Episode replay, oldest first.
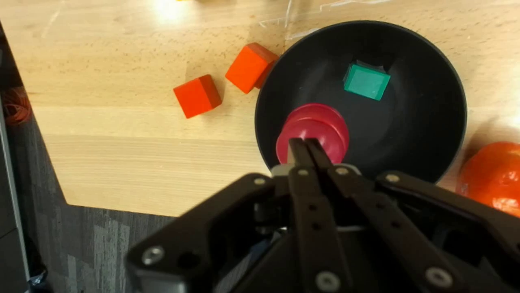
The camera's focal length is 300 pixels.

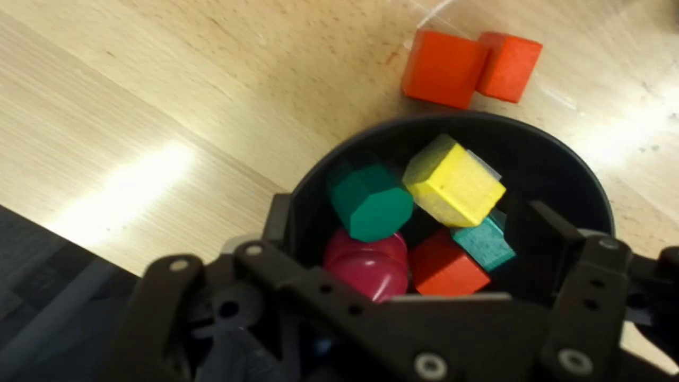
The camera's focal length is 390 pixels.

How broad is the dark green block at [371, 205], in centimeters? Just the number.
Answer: 3.8
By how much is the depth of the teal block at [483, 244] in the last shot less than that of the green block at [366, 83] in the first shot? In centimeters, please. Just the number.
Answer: 3.9
